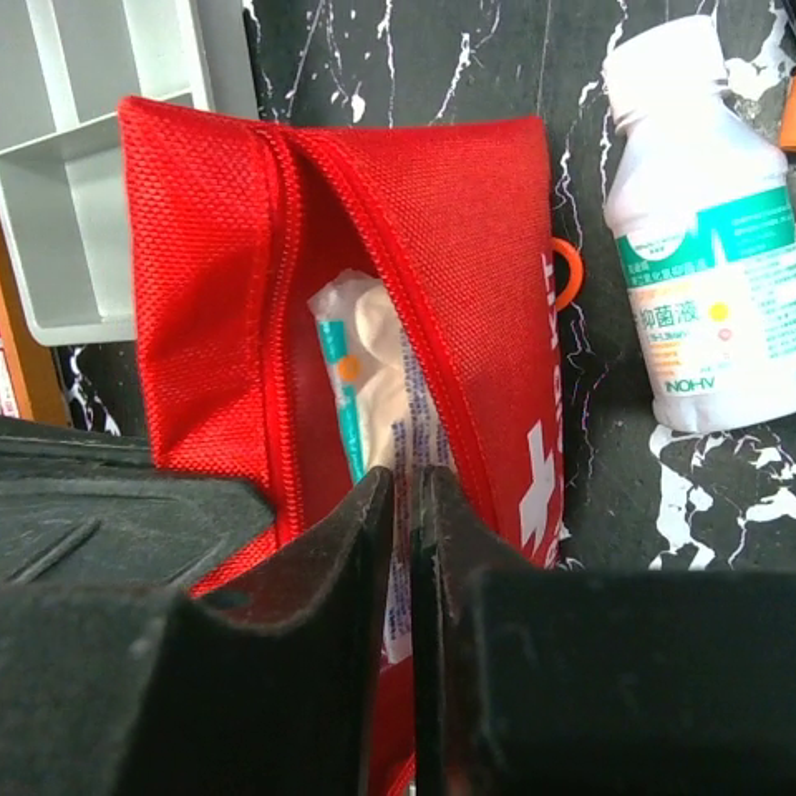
Question: What's the range from the camera to the red pouch? Answer in millimeters.
Answer: 109 mm.

Question: Give me the side offset to the white bottle, measured from the fingertips. Answer in millimeters.
Answer: Right by 71 mm.

Question: Align with the red pouch: left or right?
Answer: Left.

